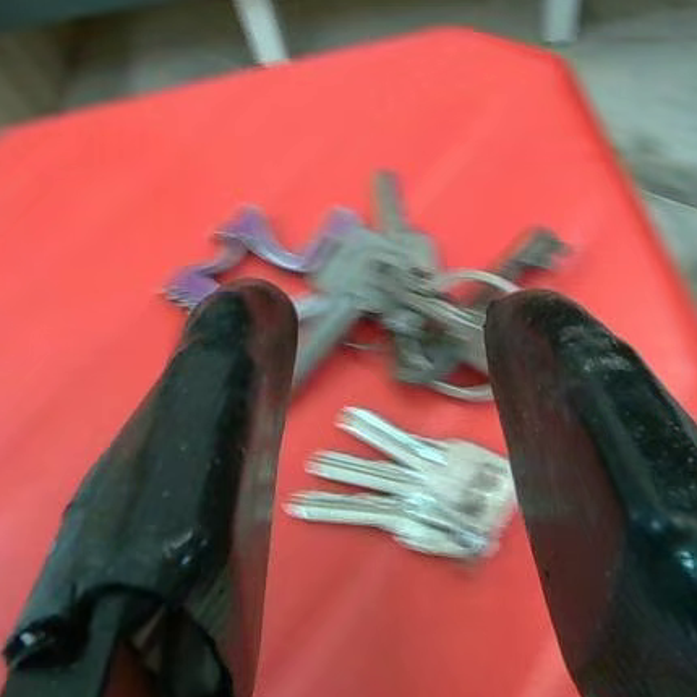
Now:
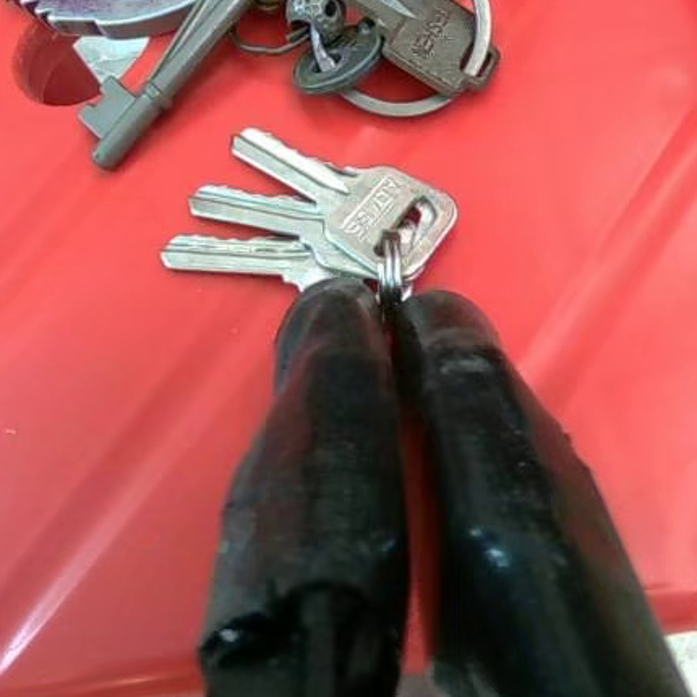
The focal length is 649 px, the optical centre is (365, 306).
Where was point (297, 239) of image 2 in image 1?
[397, 496]
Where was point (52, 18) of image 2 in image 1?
hidden
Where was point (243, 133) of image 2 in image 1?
[353, 411]
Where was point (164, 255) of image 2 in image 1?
[299, 509]
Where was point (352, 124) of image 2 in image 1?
[436, 404]
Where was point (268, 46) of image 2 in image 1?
[370, 342]
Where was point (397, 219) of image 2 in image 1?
[476, 483]
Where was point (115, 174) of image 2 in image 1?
hidden
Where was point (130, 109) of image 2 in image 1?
hidden
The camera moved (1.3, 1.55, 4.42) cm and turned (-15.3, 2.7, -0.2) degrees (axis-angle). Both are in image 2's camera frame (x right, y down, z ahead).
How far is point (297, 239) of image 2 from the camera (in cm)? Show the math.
Match in image 1: (397, 496)
Lens distortion: small
Corrected for the turn = (397, 496) rotated by (15.3, -2.7, 0.2) degrees = (365, 317)
Parallax in y = 317 - 239 = 78 px
Pixels from centre = 317 - 306 = 11 px
Depth = (focal length · move down - pixels from centre · move ahead) / parallax = (649 · 1.55 - 11 · 4.42) / 78 = (1005.95 - 48.62) / 78 = 957.33 / 78 = 12.3 cm
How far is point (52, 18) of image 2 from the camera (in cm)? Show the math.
Match in image 1: hidden, so can't triangulate
Estimated depth ≈ 13.7 cm
